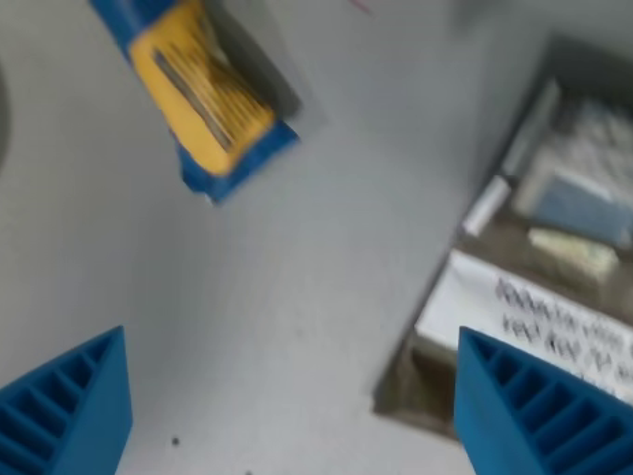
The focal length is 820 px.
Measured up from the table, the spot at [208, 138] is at 1.2 inches.
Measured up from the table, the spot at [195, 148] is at 1.1 inches.
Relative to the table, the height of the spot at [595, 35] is 0.0 inches.
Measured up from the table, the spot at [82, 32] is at 0.0 inches.
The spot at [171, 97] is 1.2 inches above the table.
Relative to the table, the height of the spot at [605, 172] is 1.1 inches.
